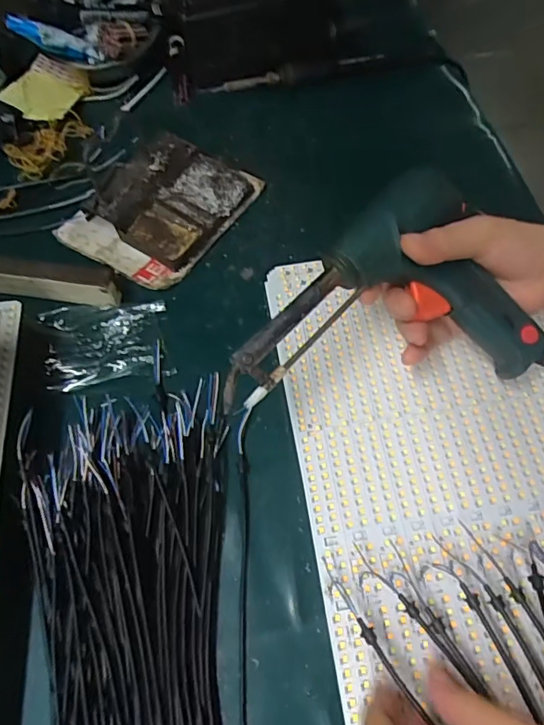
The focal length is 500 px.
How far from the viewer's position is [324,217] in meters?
0.446

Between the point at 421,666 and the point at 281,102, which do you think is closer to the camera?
the point at 421,666

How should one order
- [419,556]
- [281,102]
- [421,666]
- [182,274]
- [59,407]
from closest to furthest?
[421,666], [419,556], [59,407], [182,274], [281,102]

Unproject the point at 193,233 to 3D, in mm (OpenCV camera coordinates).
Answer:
(-65, -108, 430)

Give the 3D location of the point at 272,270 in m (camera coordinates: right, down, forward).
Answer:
(0.001, -0.073, 0.408)

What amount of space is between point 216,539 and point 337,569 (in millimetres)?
80

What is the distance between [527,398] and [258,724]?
25.9 cm

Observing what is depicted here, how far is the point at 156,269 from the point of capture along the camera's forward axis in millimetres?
423

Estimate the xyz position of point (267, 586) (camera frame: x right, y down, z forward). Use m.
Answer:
(-0.002, 0.137, 0.297)

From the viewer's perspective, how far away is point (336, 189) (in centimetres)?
46.6

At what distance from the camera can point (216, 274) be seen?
0.422 metres

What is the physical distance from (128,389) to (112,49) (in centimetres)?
33.6

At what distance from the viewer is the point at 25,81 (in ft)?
1.665

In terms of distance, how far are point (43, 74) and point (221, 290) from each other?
311 mm

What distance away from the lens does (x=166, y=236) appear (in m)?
0.430

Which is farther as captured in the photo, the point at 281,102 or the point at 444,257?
the point at 281,102

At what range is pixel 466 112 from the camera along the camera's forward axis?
20.17 inches

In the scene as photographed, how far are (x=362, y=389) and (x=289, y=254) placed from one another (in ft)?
0.484

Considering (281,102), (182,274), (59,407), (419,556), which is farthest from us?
(281,102)

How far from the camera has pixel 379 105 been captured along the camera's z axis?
1.666ft

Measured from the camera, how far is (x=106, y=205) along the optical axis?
42.5 centimetres

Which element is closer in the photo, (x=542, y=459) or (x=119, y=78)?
(x=542, y=459)

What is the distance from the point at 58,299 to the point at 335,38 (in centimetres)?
36.6
